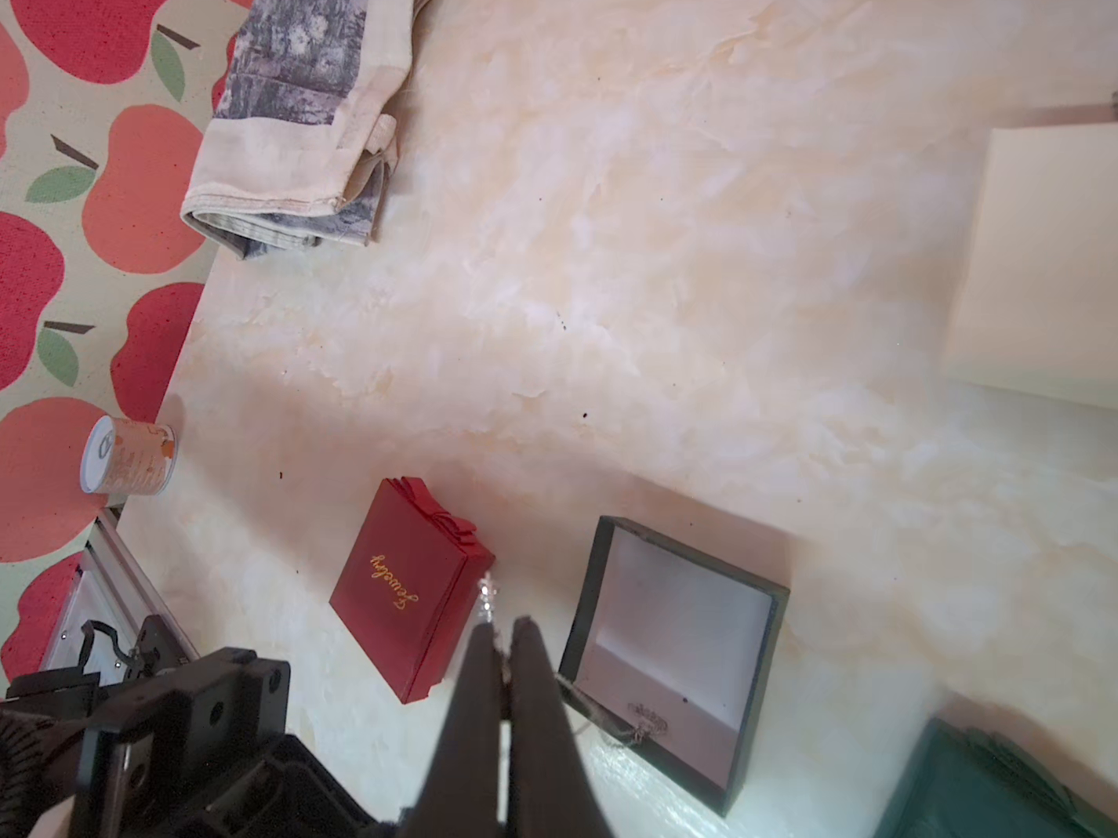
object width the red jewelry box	3.4 inches
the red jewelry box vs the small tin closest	the red jewelry box
